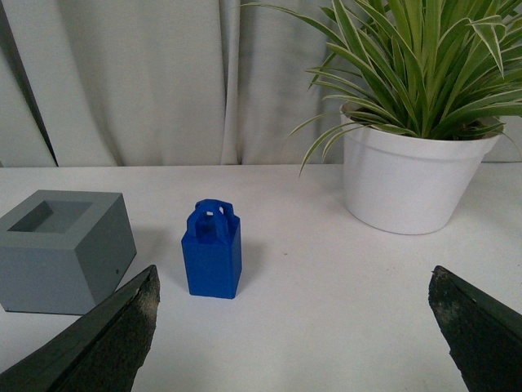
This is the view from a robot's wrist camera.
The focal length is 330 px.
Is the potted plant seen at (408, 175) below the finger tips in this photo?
No.
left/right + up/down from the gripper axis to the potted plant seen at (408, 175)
You'd move 15.4 centimetres to the right and 8.6 centimetres down.
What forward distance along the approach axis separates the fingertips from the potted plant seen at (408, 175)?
Around 24.9 centimetres to go.
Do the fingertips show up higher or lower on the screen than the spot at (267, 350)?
The fingertips are higher in the image.
